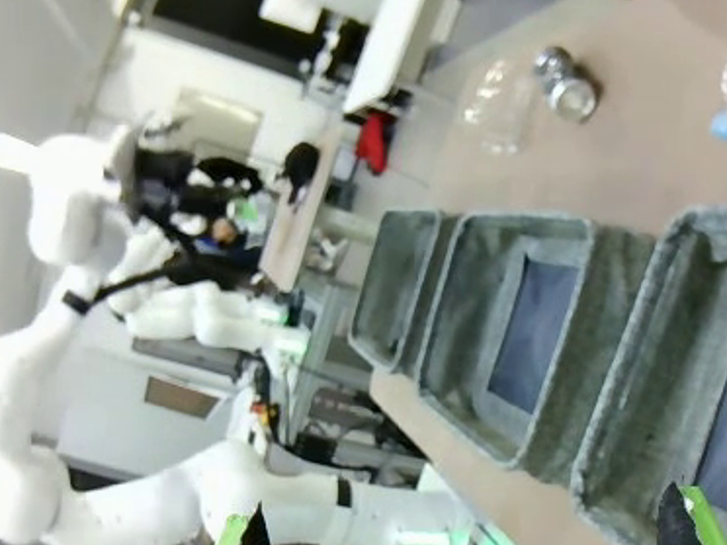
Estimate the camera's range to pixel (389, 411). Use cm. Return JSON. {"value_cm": 110.6}
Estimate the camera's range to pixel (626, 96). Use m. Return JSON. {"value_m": 0.695}
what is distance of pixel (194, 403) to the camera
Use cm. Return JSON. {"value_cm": 341.2}
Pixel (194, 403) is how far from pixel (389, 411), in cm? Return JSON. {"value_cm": 250.3}
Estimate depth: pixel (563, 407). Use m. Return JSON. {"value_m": 0.537}
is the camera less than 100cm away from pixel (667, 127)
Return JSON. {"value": true}
